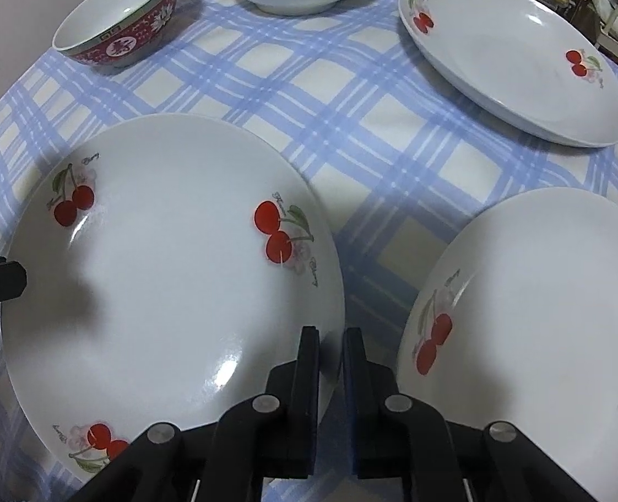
Input: What's farther from the viewpoint: the surface at (x=198, y=30) or the surface at (x=324, y=267)?
Output: The surface at (x=198, y=30).
Input: Where along the depth axis is the surface at (x=429, y=438), counting from the camera, in m?
Output: 0.063 m.
Input: How far off is the surface at (x=248, y=173) from the surface at (x=429, y=438), in m?
Output: 0.129 m.
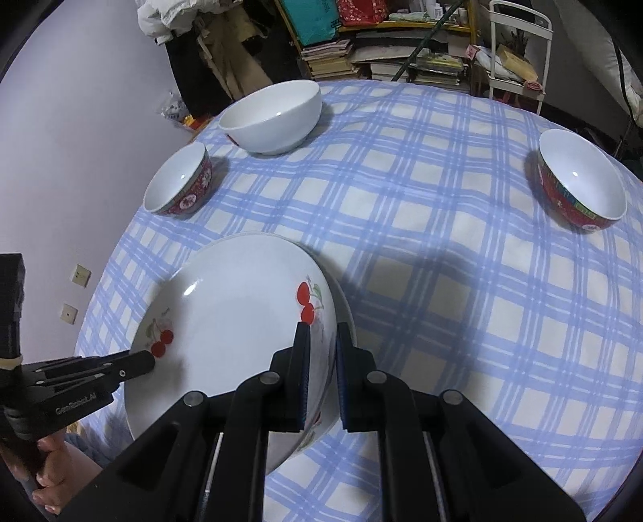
Input: What's farther from the viewpoint: the surface at (x=466, y=234) or the surface at (x=130, y=235)?
Output: The surface at (x=130, y=235).
Input: Where along the depth axis is the surface at (x=256, y=124), counting from the camera, in m?
Output: 0.226 m.
Input: How far off is the surface at (x=256, y=124) from the surface at (x=262, y=202), in m?
Output: 0.088 m.
